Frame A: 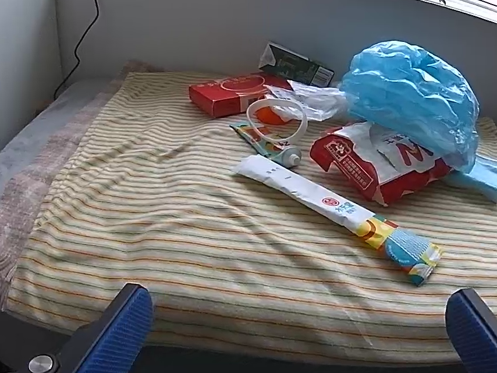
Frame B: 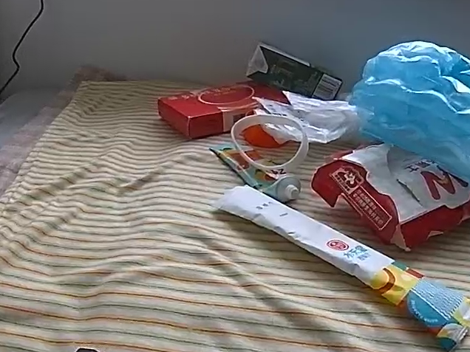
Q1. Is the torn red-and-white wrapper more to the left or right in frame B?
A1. right

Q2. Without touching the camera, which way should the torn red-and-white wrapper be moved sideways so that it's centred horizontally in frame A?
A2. left

